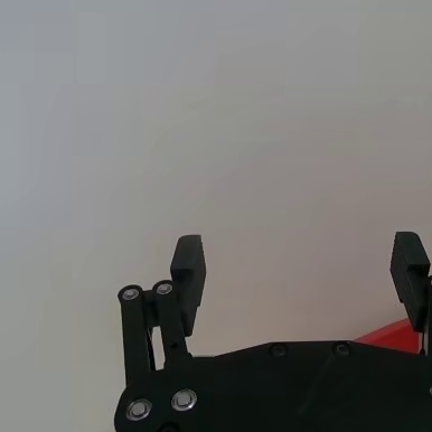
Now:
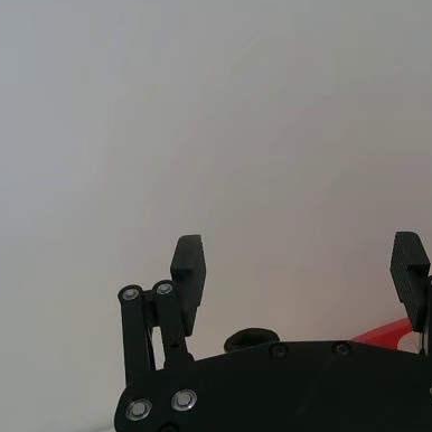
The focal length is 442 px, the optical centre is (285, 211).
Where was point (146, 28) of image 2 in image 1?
[83, 29]
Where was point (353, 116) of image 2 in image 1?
[309, 125]
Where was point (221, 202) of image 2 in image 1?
[170, 215]
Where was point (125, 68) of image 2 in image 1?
[61, 72]
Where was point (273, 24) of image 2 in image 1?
[223, 27]
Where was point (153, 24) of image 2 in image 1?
[92, 24]
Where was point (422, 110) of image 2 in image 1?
[380, 119]
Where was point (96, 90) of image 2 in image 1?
[28, 95]
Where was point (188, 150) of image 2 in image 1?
[133, 160]
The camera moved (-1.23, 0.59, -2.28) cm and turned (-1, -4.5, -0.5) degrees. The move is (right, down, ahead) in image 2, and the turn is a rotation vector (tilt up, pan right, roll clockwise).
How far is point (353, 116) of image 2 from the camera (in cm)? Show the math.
Match in image 1: (309, 125)
Lens distortion: small
Without the rotation = (309, 125) rotated by (1, 4.5, 0.5) degrees = (345, 117)
Shift in x = 345 - 353 = -8 px, too small to triangulate
Depth ~ 49.3 cm
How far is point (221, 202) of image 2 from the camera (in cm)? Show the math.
Match in image 1: (170, 215)
Lens distortion: small
Without the rotation = (170, 215) rotated by (1, 4.5, 0.5) degrees = (206, 206)
Shift in x = 206 - 221 = -15 px
Pixels from centre = 206 - 285 = -79 px
Depth = (focal length * move right - pixels from centre * move ahead) / shift = (442 * (-1.23) - (-79) * (-2.28)) / (-15) = (-543.66 - 180.12) / (-15) = -723.78 / (-15) = 48.3 cm
